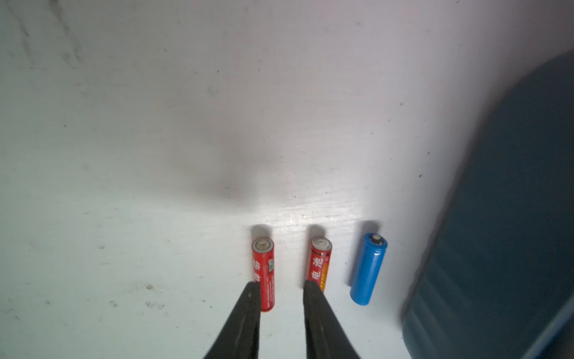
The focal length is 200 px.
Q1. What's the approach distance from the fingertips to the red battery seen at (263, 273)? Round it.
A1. 2 centimetres or so.

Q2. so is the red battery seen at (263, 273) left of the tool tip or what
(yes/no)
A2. Yes

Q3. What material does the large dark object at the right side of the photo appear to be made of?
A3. It appears to be made of plastic.

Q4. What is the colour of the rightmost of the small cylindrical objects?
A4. Blue

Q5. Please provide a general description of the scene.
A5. Several small cylindrical objects resembling batteries lie on a pale, slightly marked surface. The dark tips of a gripper extend into view from the bottom edge, and a large, dark, smooth-edged object occupies the right side.

